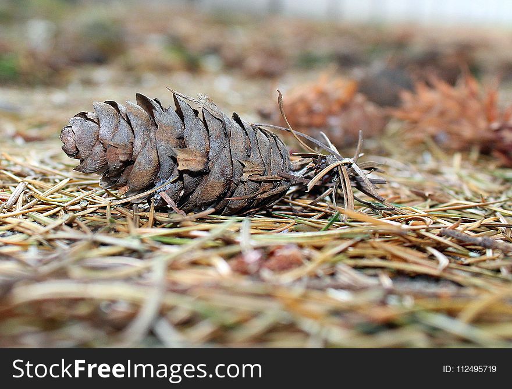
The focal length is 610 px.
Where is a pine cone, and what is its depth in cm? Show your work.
Position in the image: (179, 155)
Opposite edges: (62, 130), (289, 172)
Size in the image = √((289 − 62)² + (172 − 130)²) = 231 px
Actual size ≈ 6.2 cm
Distance = focal length × actual size ÷ size in the image = 610 × 6.2 ÷ 231 = 16.4 cm
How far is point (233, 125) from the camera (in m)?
0.17
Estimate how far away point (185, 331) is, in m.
0.13
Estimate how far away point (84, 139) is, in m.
0.16
